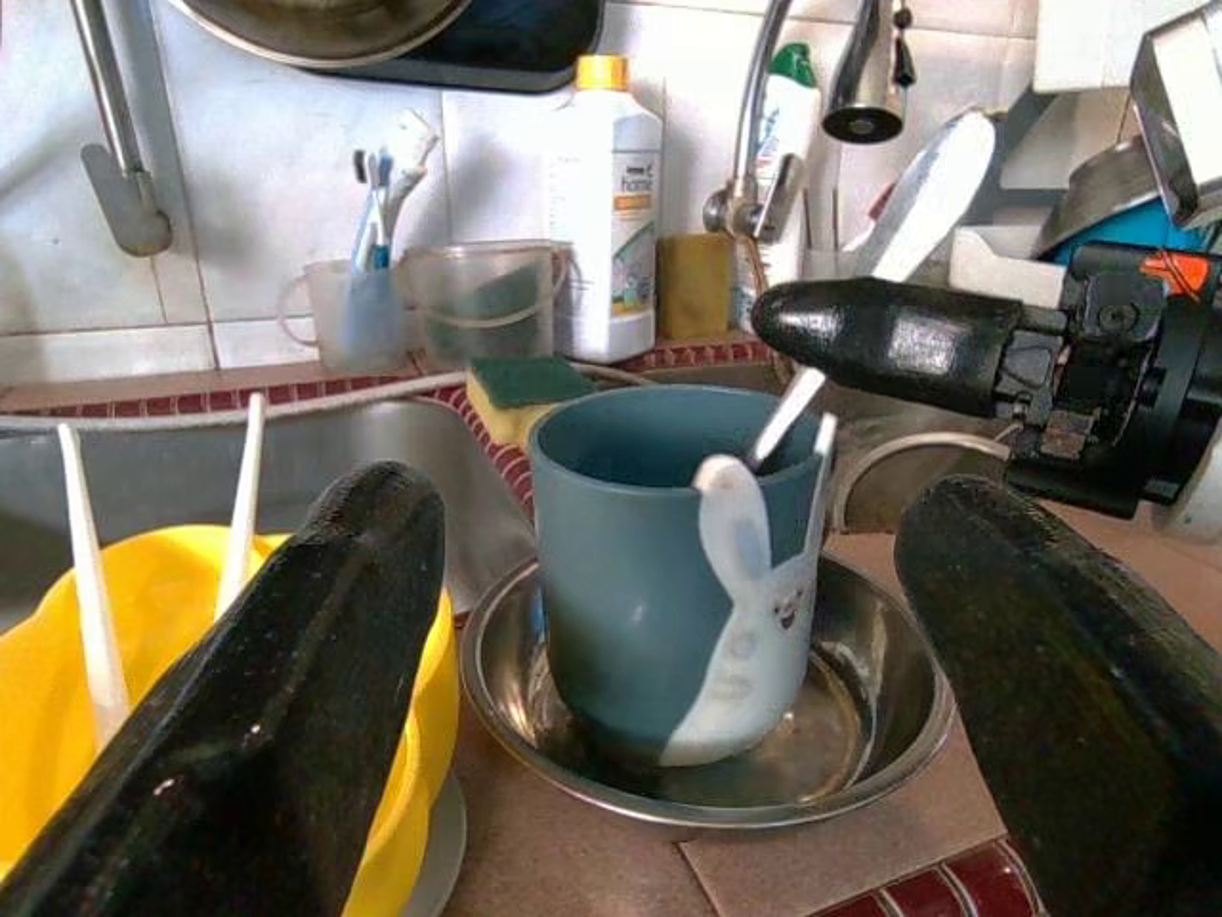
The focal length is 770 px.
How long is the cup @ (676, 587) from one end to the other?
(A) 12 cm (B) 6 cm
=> A
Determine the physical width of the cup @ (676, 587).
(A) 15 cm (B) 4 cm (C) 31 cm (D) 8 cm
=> D
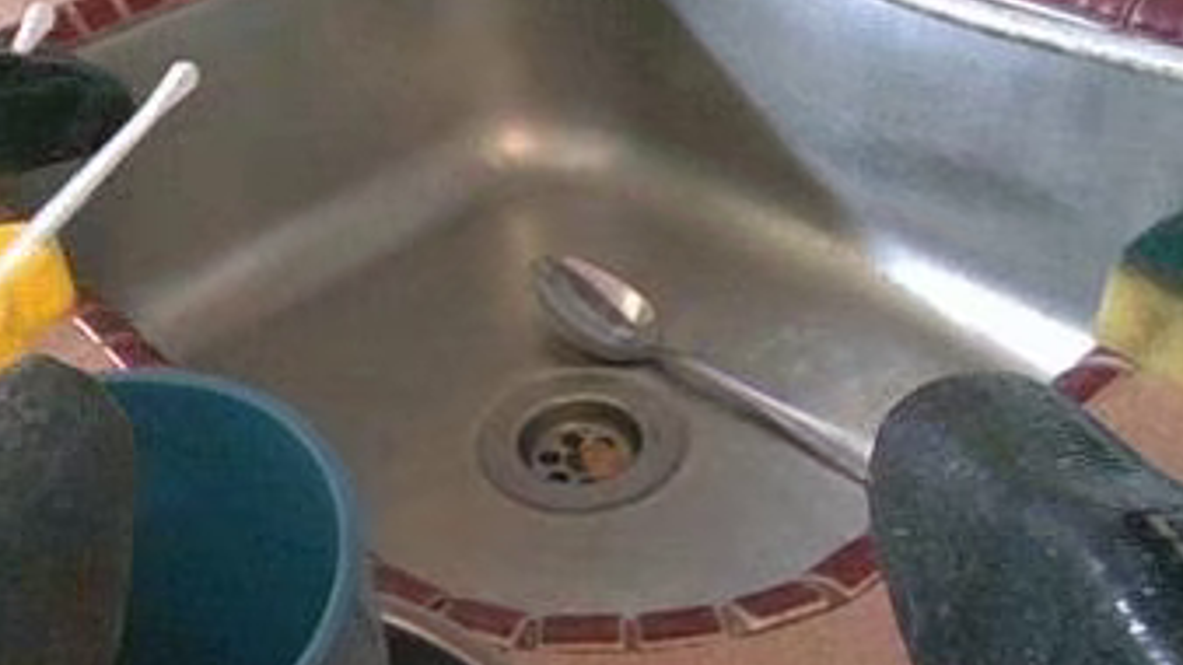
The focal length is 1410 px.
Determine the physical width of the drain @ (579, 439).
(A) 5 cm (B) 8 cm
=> B
